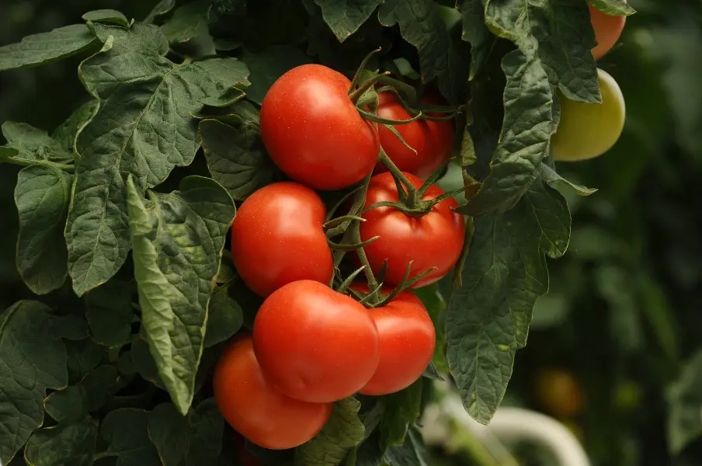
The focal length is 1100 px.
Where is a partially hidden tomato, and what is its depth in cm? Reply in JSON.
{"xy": [317, 130], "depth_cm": 58.1}
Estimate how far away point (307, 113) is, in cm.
58.0
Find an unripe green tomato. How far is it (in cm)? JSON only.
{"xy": [589, 123], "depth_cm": 70.3}
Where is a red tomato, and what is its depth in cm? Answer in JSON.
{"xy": [315, 342], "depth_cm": 54.7}
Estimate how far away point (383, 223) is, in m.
0.59
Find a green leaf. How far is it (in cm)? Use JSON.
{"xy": [133, 140], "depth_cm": 58.4}
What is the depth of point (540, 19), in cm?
61.7
